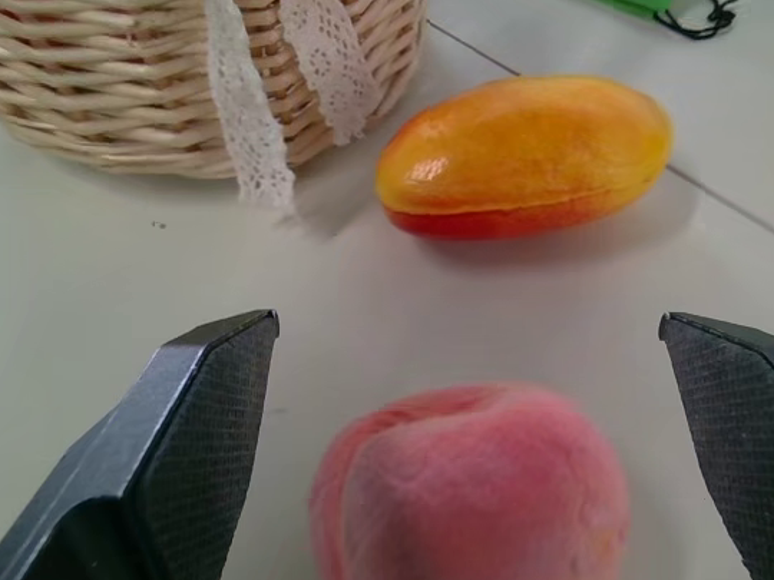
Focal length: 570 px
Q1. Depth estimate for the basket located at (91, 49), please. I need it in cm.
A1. Around 17.7 cm.

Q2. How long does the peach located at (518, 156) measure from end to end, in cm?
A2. Around 10.7 cm.

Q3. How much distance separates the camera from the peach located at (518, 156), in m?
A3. Around 0.187 m.

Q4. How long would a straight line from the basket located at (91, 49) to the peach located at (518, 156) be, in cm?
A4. Around 14.0 cm.

